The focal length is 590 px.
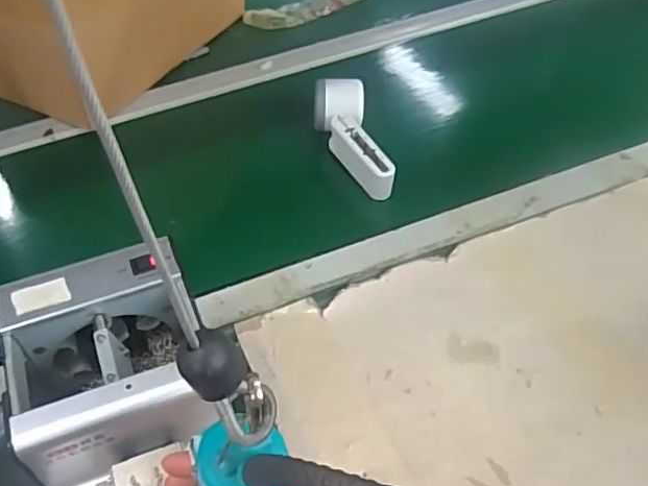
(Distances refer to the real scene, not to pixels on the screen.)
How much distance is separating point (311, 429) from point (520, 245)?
0.28 meters

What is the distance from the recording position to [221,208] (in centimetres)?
76.5

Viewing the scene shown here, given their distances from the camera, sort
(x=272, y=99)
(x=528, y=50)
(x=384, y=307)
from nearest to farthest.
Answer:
(x=384, y=307)
(x=272, y=99)
(x=528, y=50)

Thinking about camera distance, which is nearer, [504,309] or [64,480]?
[64,480]

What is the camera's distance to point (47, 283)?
366mm

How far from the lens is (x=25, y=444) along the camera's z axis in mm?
303

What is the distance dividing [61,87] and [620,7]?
1.37 metres

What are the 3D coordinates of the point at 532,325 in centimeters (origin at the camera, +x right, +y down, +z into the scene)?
(17.6, 7.4, 54.3)

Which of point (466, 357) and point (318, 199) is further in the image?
point (318, 199)

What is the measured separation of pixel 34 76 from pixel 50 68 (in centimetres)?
2.8

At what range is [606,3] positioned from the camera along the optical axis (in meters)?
1.54

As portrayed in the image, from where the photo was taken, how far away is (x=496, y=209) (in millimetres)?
633

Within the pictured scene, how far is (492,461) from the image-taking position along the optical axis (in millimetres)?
464

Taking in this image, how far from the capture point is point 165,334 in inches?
17.15

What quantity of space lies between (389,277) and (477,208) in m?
0.13

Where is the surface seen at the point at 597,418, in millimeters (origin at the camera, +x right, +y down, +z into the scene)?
(210, 140, 495)

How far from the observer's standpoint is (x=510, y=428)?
0.48m

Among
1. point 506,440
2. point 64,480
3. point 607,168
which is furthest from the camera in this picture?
point 607,168

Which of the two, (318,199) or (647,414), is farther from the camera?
(318,199)

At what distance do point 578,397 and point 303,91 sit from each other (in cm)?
45.8

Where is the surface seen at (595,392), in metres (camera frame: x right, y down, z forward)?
(0.214, 0.123, 0.509)

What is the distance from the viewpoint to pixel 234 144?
75.4cm

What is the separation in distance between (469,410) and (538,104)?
4.628 ft
